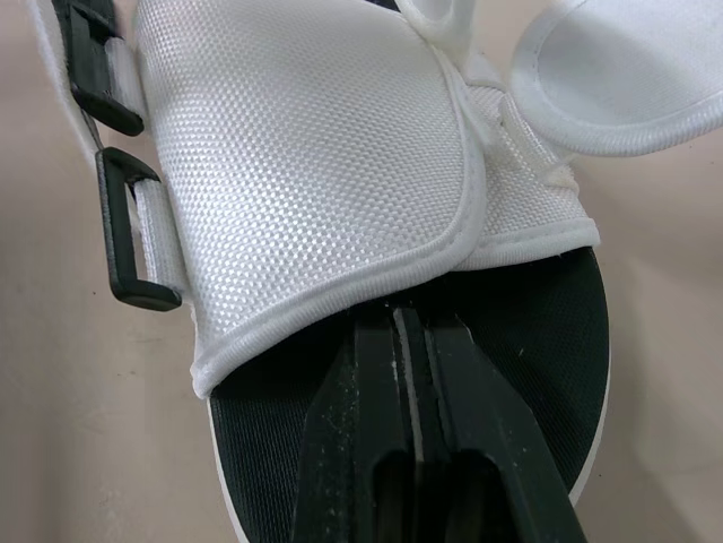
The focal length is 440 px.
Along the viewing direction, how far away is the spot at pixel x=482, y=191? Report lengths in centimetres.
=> about 10.1 cm
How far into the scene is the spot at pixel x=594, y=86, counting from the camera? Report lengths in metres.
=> about 0.095 m
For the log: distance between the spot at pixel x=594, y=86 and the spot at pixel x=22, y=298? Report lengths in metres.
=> about 0.174 m
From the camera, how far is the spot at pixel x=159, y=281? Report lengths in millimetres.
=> about 84 mm
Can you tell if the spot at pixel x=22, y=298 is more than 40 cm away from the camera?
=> nope
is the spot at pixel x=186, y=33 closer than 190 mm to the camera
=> yep
